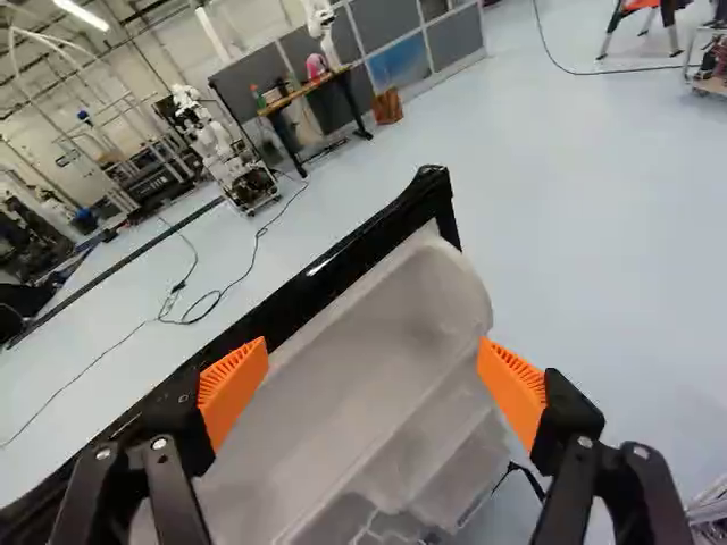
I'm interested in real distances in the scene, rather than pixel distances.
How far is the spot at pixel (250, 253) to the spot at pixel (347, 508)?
2.24 m
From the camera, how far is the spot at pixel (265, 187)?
2.73 m
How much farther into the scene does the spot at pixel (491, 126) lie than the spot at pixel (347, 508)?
1.92 m
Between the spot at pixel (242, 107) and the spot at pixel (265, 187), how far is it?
0.97 m
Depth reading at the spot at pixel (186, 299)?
2.11 m
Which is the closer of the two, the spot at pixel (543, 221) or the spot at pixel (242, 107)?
the spot at pixel (543, 221)
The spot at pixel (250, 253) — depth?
2.22 m
